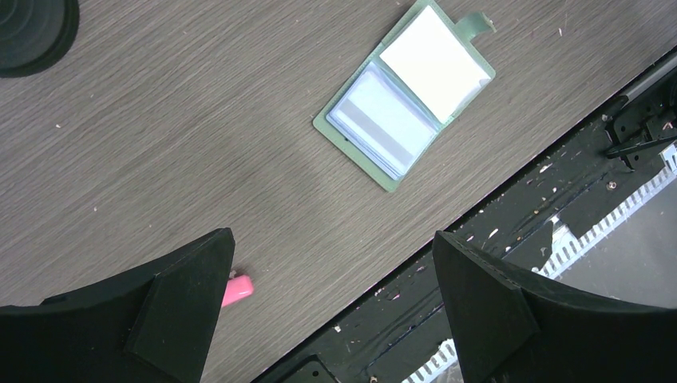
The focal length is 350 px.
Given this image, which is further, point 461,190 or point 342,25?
point 461,190

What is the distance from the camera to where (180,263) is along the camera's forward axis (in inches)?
3.94

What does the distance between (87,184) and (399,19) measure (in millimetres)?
317

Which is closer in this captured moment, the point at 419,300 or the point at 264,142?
the point at 264,142

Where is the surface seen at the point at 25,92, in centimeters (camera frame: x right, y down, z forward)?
(-24.9, -7.9, 27.2)

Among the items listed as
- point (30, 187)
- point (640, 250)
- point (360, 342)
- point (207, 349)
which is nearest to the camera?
point (207, 349)

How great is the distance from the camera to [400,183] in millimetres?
348

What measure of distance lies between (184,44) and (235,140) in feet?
0.296

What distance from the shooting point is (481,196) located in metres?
0.369

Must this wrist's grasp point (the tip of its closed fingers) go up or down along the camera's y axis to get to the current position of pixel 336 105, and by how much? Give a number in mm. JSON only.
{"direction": "up", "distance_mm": 98}

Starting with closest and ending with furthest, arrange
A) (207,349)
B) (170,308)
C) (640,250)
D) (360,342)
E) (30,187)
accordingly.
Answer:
(170,308), (207,349), (30,187), (360,342), (640,250)

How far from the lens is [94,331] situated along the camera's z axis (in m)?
0.064

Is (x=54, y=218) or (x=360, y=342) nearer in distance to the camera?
(x=54, y=218)

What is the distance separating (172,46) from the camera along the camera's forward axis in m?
0.290

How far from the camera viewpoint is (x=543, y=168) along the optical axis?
0.381 metres

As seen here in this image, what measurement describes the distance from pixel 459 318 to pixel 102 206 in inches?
11.86

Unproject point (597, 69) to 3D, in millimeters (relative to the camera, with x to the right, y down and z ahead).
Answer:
(290, -137, 382)

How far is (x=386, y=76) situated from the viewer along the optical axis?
324 millimetres

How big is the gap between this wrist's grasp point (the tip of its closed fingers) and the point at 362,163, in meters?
0.190

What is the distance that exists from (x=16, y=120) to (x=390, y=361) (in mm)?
404

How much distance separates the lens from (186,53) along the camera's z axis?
293 millimetres

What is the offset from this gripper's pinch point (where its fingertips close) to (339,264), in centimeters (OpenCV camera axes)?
(0.4, 5.3, 19.4)

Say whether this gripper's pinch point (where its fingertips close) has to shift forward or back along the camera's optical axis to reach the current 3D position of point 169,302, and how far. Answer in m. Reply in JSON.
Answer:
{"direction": "back", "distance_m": 0.057}

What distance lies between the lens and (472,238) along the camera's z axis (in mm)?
373

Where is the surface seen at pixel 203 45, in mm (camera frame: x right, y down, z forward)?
(-116, -127, 295)

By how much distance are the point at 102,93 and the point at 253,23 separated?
0.139 m

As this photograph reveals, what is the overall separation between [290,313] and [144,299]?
27.5cm
